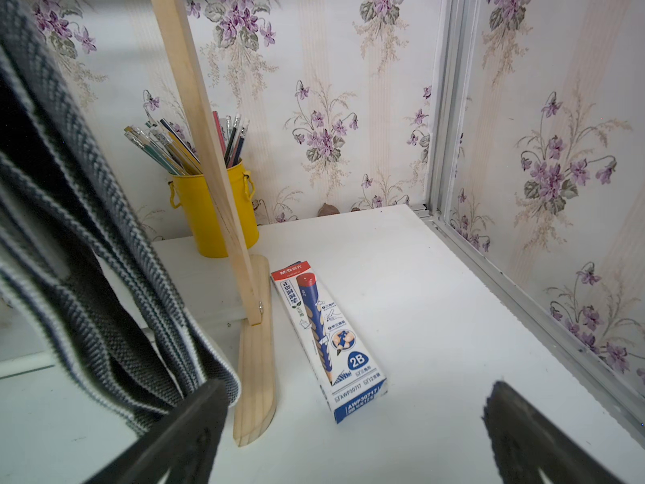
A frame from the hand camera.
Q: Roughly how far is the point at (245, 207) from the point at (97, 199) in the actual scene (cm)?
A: 30.6 centimeters
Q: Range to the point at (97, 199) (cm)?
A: 10.6 centimeters
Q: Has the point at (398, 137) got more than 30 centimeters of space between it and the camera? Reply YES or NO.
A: YES
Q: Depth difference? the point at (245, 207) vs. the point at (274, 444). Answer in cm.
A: 20.9 centimeters
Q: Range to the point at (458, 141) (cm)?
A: 46.2 centimeters
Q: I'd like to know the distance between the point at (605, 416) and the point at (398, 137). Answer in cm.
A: 43.6 centimeters
